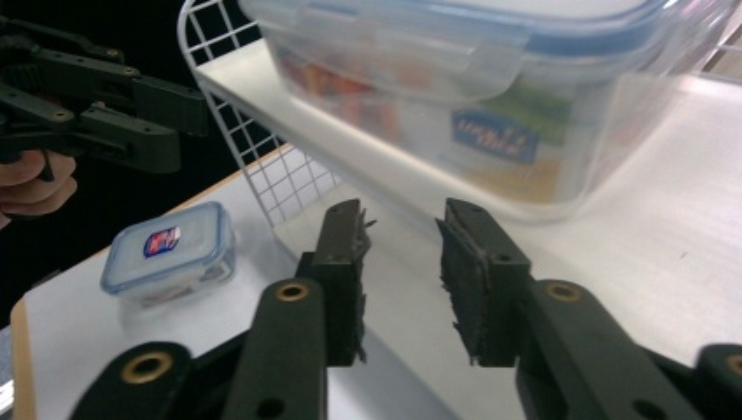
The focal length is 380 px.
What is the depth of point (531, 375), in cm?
6.9
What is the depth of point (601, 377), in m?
0.051
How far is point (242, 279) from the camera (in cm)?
40.3
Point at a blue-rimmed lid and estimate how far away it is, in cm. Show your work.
Location: (168, 254)
Edge pixels: (103, 270), (222, 233)
Size in pixels = sqrt((222 - 103)**2 + (270 - 233)**2) = 125 px
Physical size ~ 12.3 cm
Distance from the camera = focal length * physical size / size in pixels = 380 * 12.3 / 125 = 37.4 cm
